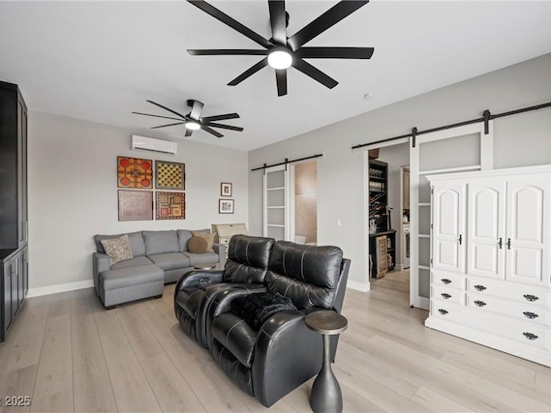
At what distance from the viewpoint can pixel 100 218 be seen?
470 centimetres

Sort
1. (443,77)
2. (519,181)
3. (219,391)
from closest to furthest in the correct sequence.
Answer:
(219,391) → (519,181) → (443,77)

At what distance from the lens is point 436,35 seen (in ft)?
7.25

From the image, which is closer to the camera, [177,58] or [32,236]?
[177,58]

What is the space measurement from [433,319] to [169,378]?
2.77 m

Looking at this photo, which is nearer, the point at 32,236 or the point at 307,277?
the point at 307,277

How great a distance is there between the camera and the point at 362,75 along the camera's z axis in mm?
2917

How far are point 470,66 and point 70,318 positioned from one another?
218 inches

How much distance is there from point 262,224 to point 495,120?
4759 mm

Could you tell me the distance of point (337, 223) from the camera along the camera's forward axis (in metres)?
4.55

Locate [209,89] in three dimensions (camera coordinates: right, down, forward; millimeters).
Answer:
(-845, -1523, 3318)

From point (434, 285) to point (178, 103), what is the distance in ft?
13.7

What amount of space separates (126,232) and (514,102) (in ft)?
20.1

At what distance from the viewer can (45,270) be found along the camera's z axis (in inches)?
166

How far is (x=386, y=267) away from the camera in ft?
16.9

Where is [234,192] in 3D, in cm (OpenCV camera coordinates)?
(-103, -35, 658)

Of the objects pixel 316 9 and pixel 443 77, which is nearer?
pixel 316 9

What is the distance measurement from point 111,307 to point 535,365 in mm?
4723

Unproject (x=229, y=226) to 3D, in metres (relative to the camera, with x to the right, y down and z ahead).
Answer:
(-1.12, 0.50, 6.24)

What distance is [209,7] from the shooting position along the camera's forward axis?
1.55 metres

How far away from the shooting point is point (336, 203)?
4.56 m

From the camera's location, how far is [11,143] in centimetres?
323

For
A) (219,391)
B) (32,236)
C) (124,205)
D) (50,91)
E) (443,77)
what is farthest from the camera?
(124,205)
